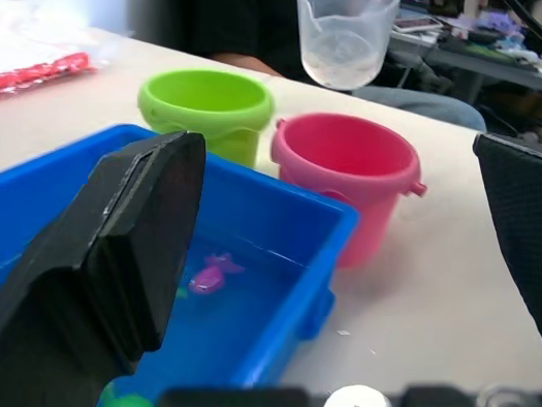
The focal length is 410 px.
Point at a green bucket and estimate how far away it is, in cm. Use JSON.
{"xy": [234, 113], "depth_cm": 31.6}
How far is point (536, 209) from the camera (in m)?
0.074
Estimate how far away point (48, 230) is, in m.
0.058
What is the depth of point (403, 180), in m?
0.275
